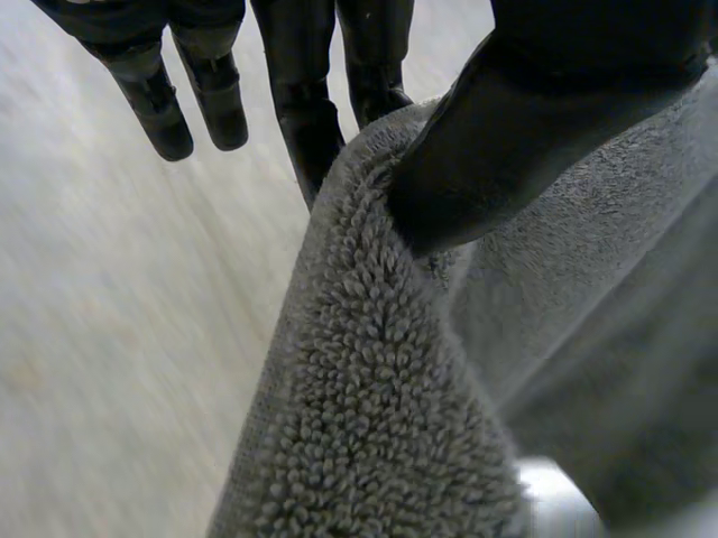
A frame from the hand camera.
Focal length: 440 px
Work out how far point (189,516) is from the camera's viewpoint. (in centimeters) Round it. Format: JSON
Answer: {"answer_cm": 53}
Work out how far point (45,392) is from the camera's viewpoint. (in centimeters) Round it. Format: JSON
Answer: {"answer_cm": 51}
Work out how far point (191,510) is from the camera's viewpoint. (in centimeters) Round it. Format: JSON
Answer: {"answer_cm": 53}
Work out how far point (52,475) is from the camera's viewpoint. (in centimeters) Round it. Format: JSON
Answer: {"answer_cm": 48}
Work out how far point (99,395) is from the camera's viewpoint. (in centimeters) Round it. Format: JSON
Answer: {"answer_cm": 53}
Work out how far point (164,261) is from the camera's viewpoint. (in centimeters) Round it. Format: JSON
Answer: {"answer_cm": 62}
